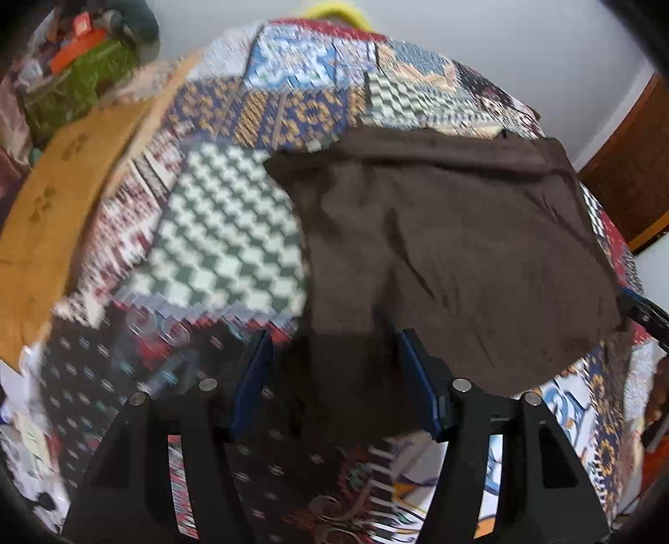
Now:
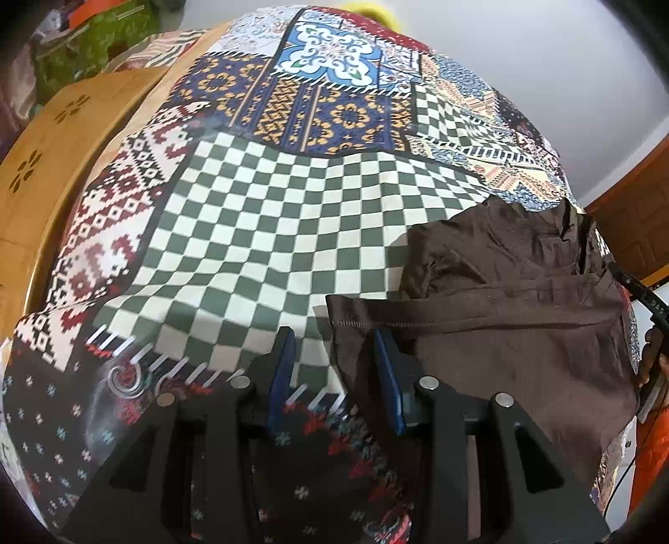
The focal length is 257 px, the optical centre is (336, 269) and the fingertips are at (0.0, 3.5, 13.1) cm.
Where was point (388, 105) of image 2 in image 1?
[345, 97]
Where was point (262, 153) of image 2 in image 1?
[242, 156]
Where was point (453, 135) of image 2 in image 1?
[407, 111]
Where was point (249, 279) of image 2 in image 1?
[237, 247]
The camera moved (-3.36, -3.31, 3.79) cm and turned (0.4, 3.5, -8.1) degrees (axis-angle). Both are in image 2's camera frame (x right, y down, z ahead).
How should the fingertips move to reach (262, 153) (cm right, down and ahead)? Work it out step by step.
Match in image 1: (242, 156)
Lens distortion: too large to triangulate
Depth by eye ≈ 20.1 cm
Right of the camera ≈ -6.4 cm
Down from the camera ≈ -10.0 cm
Offset = (right, down, depth) - fingertips = (-6.4, -10.0, 20.1) - (0.0, 3.5, 13.1) = (-6.4, -13.5, 7.0) cm
Would the fingertips close on that exact spot? no
